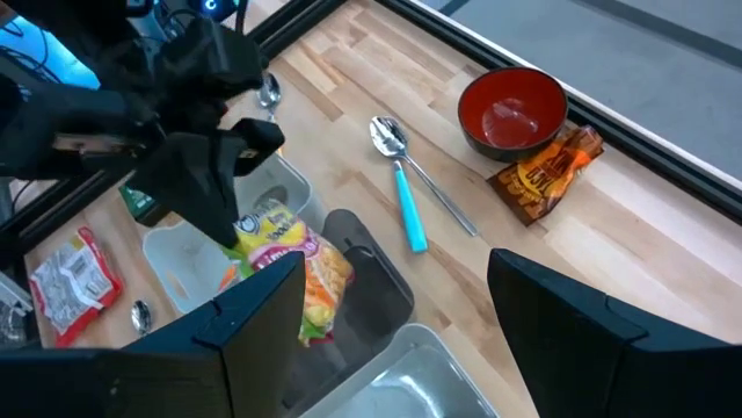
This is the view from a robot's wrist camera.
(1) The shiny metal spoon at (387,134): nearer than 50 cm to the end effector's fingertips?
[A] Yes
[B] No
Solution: [A] Yes
